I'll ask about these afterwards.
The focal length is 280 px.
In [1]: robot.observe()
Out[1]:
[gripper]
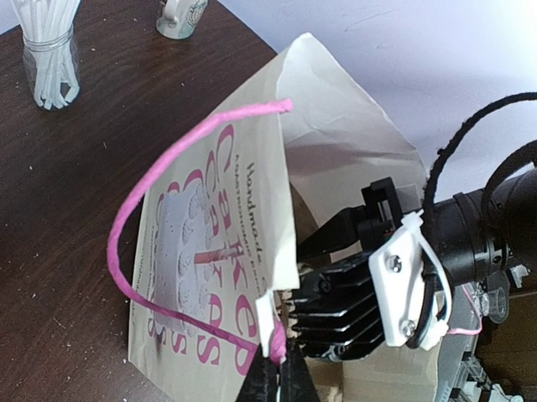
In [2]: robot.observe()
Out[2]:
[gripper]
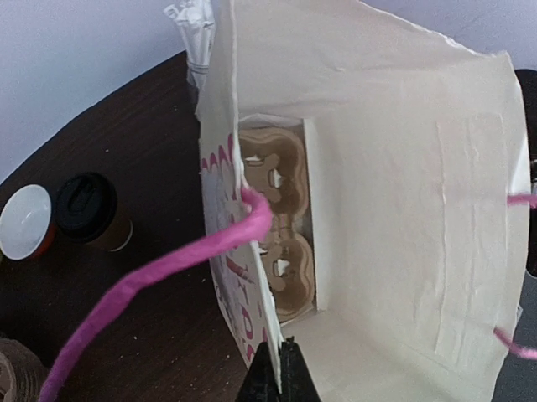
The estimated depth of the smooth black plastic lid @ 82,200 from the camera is 27 cm.
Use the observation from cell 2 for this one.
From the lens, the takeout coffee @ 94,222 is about 27 cm away.
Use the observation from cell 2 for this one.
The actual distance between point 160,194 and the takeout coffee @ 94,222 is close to 13 cm.
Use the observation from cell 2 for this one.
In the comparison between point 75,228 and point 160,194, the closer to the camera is point 75,228.
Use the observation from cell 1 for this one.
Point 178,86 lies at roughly 41 cm from the camera.
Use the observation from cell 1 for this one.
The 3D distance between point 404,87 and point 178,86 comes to 44 cm.
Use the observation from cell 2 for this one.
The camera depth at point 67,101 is 41 cm.
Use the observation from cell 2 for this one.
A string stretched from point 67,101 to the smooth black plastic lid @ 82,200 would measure 30 cm.
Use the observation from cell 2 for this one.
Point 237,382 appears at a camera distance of 30 cm.
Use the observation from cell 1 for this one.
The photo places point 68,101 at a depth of 30 cm.
